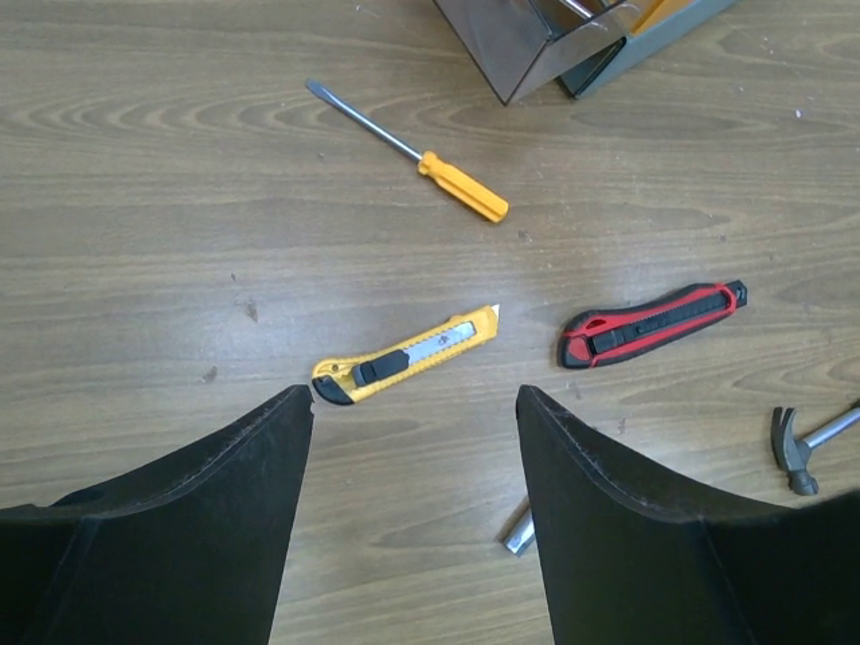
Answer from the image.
Operator: I'd like to know the width of the red knife @ (652, 323). (Unit: cm) Reply in plain English.
Robot: It measures about 3.2 centimetres.
Operator: What is the distance between the camera and the yellow knife @ (403, 358)? (Unit: cm) Reply in plain English.
Robot: Roughly 33.8 centimetres from the viewpoint.
Operator: Give the depth of the orange screwdriver @ (461, 186) relative to the camera. (Unit: cm) Reply in plain English.
Robot: I'd say 35.4 centimetres.
Operator: Where along the depth axis is the red knife @ (652, 323), counting from the camera? (Unit: cm) Reply in plain English.
Robot: 37.2 centimetres, roughly.
